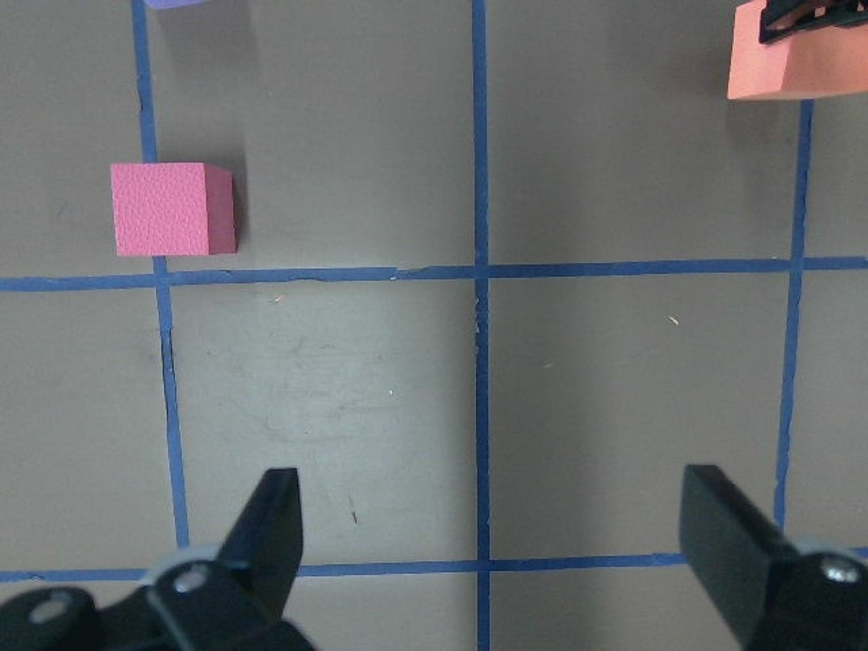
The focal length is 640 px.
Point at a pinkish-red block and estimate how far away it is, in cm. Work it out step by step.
Location: (172, 206)
Endpoints: (114, 211), (232, 207)
Apparent span = √((232 - 114)² + (211 - 207)²) = 118 px
Actual span ≈ 7.5 cm
Depth = focal length × actual span / apparent span = 640 × 7.5 / 118 = 40.7 cm
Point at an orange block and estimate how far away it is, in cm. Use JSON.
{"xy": [821, 61], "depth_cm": 38.5}
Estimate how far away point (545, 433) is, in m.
0.499
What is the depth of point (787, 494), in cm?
51.1
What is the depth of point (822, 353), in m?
0.494
